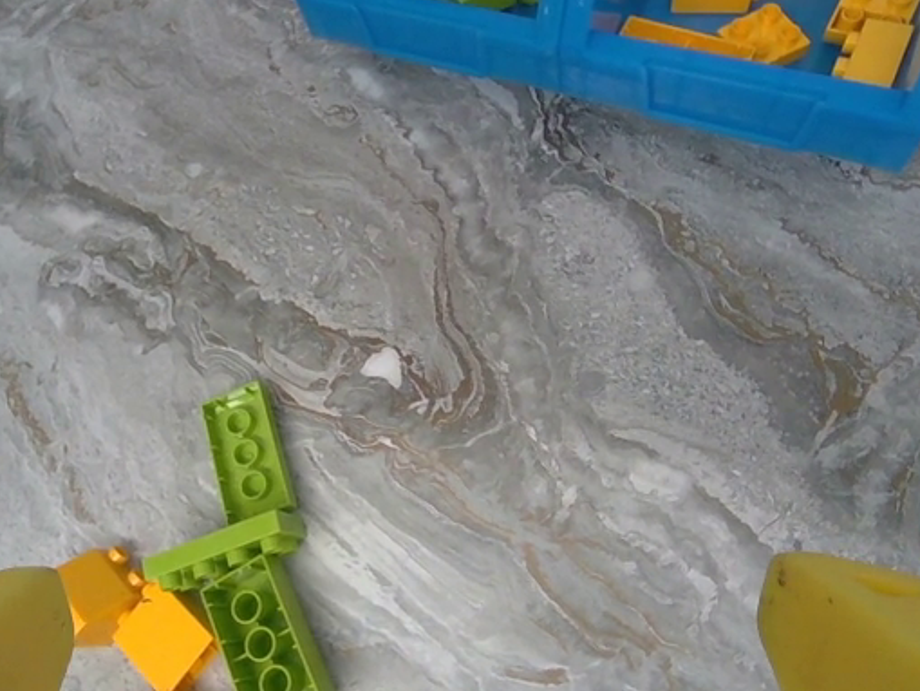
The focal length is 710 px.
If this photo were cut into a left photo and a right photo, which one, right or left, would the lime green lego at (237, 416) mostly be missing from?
right

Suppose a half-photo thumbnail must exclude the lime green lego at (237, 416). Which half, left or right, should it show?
right

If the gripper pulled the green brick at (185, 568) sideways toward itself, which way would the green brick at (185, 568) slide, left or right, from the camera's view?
right

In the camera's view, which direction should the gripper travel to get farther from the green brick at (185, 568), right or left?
right

